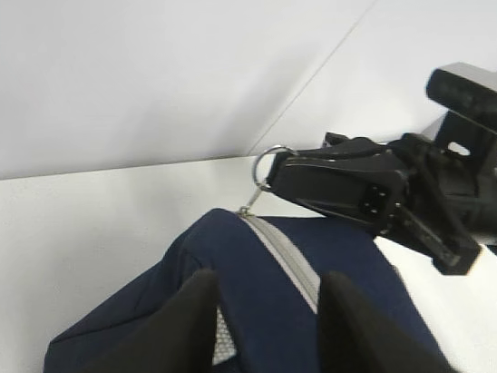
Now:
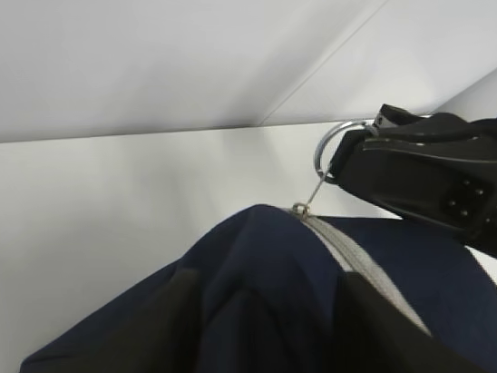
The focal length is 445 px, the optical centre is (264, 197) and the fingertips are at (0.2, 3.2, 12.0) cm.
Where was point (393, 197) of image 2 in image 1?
[317, 200]
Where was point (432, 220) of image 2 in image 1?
[347, 217]
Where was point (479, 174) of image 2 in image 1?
[377, 181]
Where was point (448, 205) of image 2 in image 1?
[364, 206]
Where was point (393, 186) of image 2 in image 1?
[317, 189]
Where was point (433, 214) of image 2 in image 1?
[349, 213]
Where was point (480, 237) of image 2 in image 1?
[391, 229]
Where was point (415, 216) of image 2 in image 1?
[335, 214]
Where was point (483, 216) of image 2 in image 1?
[387, 212]
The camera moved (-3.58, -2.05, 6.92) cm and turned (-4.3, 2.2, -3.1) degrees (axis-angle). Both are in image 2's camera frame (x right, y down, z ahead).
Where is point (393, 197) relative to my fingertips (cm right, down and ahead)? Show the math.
Match in image 1: (317, 200)
Lens distortion: small
Without the rotation = (317, 200) rotated by (4.3, -2.2, 3.1) degrees = (300, 169)
Parallax in x = 300 - 393 = -93 px
Pixels from centre = 300 - 264 = 36 px
Depth = (focal length * move right - pixels from centre * move ahead) / parallax = (445 * (-3.58) - 36 * 6.92) / (-93) = (-1593.1 - 249.12) / (-93) = -1842.22 / (-93) = 19.8 cm
Right of the camera = (x - centre x) * depth / focal length = (393 - 264) * 19.8 / 445 = 5.7 cm
Down from the camera = (y - centre y) * depth / focal length = (197 - 197) * 19.8 / 445 = 0.0 cm
Offset = (right, down, depth) - fingertips = (5.7, 0.0, 19.8) - (0.2, 3.2, 12.0) = (5.5, -3.2, 7.8) cm
Is that point where the fingertips would close? no
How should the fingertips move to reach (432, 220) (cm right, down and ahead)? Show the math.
Match in image 1: (347, 217)
Lens distortion: small
Without the rotation = (347, 217) rotated by (4.3, -2.2, 3.1) degrees = (329, 188)
Parallax in x = 329 - 432 = -103 px
Pixels from centre = 329 - 264 = 65 px
Depth = (focal length * move right - pixels from centre * move ahead) / parallax = (445 * (-3.58) - 65 * 6.92) / (-103) = (-1593.1 - 449.8) / (-103) = -2042.9 / (-103) = 19.8 cm
Right of the camera = (x - centre x) * depth / focal length = (432 - 264) * 19.8 / 445 = 7.5 cm
Down from the camera = (y - centre y) * depth / focal length = (220 - 197) * 19.8 / 445 = 1.0 cm
Offset = (right, down, depth) - fingertips = (7.5, 1.0, 19.8) - (0.2, 3.2, 12.0) = (7.3, -2.2, 7.8) cm
Is that point where the fingertips would close? no
